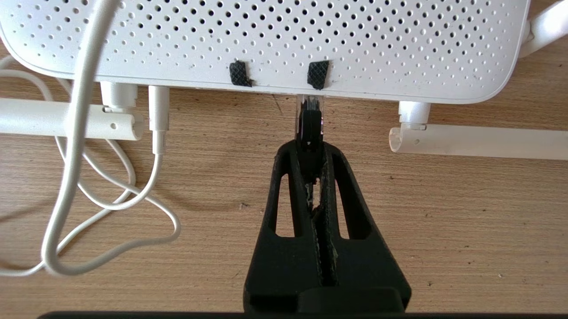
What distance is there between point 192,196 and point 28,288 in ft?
0.363

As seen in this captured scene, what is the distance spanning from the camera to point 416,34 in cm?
11.3

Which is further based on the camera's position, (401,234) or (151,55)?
(401,234)

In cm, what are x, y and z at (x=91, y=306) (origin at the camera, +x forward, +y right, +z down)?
(17.3, -11.9, 8.8)

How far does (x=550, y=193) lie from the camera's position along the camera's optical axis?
0.589 ft

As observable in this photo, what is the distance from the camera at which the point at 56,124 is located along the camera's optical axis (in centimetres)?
12.1

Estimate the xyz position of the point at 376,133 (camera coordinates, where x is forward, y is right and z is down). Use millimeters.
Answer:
(161, 51, -17)

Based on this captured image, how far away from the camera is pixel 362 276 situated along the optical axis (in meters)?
0.072

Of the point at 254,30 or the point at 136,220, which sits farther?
the point at 136,220

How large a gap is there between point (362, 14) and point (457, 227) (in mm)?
143

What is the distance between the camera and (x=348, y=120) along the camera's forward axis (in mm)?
157

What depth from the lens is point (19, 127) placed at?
0.121 meters

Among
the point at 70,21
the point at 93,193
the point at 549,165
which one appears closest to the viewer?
the point at 70,21

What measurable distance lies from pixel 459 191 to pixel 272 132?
0.120 m

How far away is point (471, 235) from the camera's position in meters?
0.181

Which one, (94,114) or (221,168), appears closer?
(94,114)

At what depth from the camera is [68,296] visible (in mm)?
167

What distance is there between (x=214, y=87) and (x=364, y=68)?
0.062 meters

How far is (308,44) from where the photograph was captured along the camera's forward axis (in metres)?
0.112

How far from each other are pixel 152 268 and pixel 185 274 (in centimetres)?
1.9

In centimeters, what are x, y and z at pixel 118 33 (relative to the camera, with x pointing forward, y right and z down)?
(10.7, -6.3, -4.9)

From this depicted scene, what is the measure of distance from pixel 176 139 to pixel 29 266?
0.114 m

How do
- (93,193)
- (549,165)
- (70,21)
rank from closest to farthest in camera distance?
(70,21)
(93,193)
(549,165)
